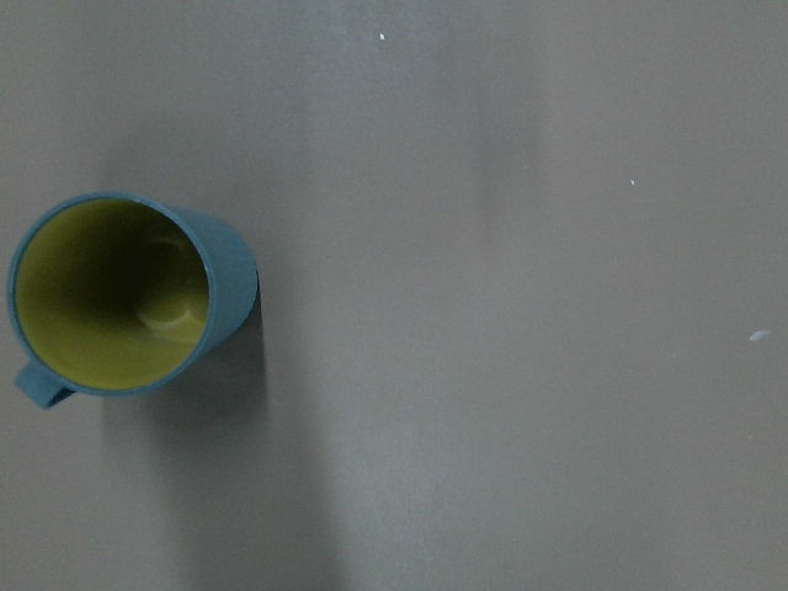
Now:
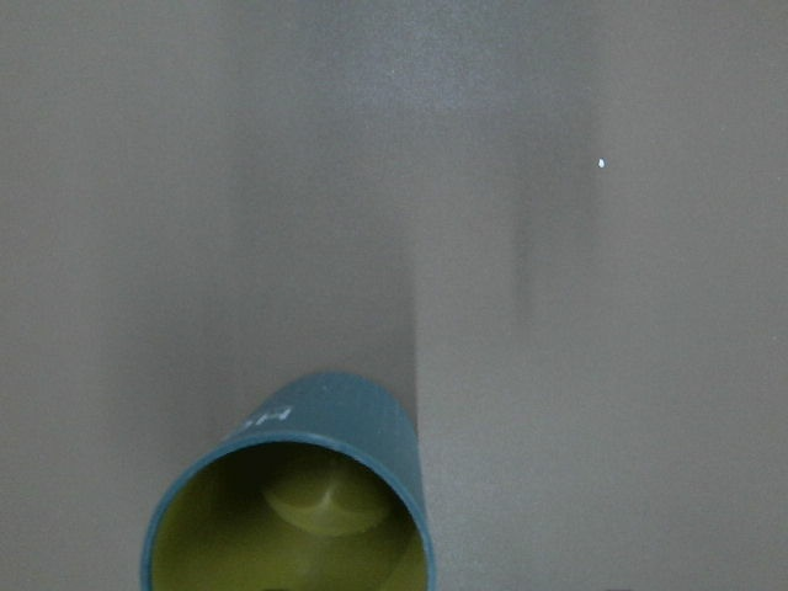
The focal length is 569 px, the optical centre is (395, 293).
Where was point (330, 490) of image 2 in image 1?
[190, 306]
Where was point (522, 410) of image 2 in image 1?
[350, 249]
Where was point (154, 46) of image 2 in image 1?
out of view
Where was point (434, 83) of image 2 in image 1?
out of view
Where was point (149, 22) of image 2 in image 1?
out of view
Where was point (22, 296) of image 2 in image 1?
out of view
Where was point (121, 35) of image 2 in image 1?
out of view
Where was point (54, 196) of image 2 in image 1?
out of view
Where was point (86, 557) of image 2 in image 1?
out of view
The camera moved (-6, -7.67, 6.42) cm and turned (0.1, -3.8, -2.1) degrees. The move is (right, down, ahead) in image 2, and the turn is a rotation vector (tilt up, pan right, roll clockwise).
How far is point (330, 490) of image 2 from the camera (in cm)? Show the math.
In image 1: (190, 306)
Lens distortion: small
Corrected for the turn = (190, 306) rotated by (-0.1, 3.8, 2.1) degrees = (231, 300)
Parallax in y = 300 − 490 = -190 px
Pixels from centre = 300 − 293 = 7 px
Depth = (focal length × move down − pixels from centre × move ahead) ÷ parallax = (569 × (-7.67) − 7 × 6.42) ÷ (-190) = (-4364.23 − 44.94) ÷ (-190) = -4409.17 ÷ (-190) = 23.2 cm
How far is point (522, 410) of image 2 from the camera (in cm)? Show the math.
In image 1: (350, 249)
Lens distortion: small
Corrected for the turn = (350, 249) rotated by (-0.1, 3.8, 2.1) degrees = (389, 249)
Parallax in y = 249 − 410 = -161 px
Pixels from centre = 249 − 293 = -44 px
Depth = (focal length × move down − pixels from centre × move ahead) ÷ parallax = (569 × (-7.67) − (-44) × 6.42) ÷ (-161) = (-4364.23 − (-282.48)) ÷ (-161) = -4081.75 ÷ (-161) = 25.4 cm
